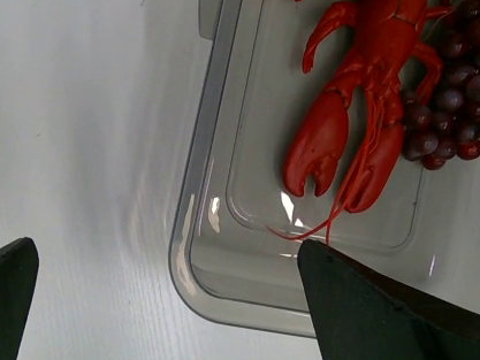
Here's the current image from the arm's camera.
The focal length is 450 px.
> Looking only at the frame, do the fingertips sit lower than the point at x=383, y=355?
No.
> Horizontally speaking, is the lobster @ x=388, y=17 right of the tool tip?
Yes
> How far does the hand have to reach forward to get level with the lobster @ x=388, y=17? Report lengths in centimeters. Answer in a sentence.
The forward offset of the lobster @ x=388, y=17 from the gripper's fingertips along the gripper's pointing direction is 24cm.
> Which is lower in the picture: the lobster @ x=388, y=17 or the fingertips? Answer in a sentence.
In the picture, the fingertips appear lower than the lobster @ x=388, y=17.
